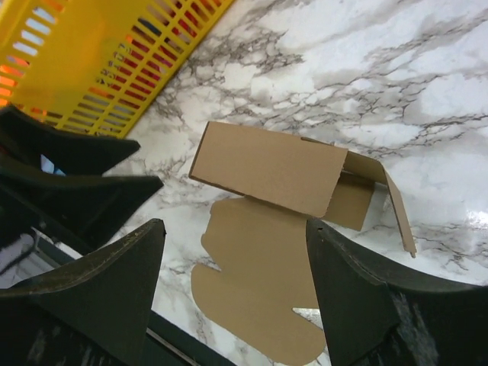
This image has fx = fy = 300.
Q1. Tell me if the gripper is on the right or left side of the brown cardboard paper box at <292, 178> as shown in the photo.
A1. left

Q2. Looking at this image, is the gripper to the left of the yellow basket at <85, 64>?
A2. no

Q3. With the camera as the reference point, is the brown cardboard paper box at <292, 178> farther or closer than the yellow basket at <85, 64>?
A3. closer

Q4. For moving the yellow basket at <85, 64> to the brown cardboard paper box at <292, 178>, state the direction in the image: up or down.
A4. down

